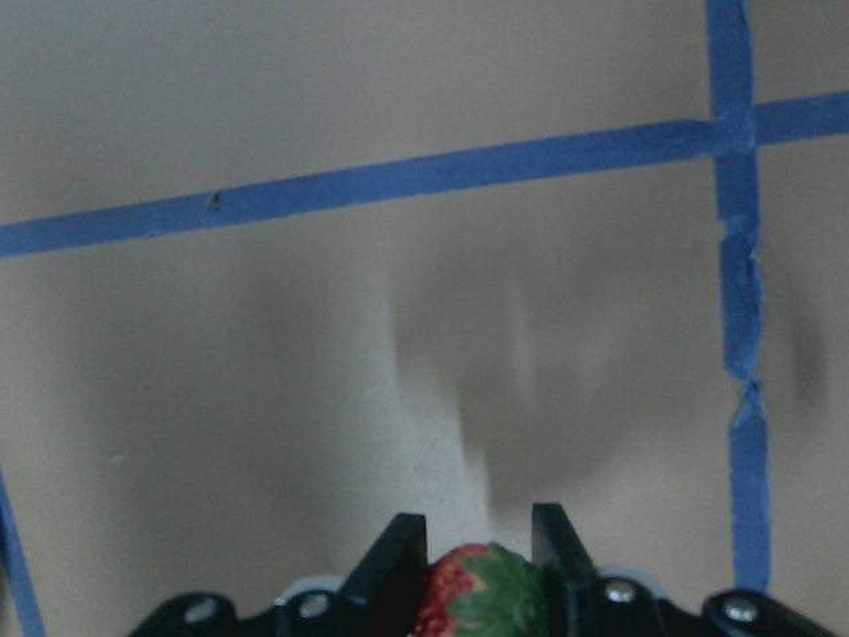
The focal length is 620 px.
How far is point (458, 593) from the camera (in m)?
0.12
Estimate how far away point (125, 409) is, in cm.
19.1
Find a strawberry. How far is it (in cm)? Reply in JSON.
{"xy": [479, 593], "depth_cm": 12.4}
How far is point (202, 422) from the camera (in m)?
0.19
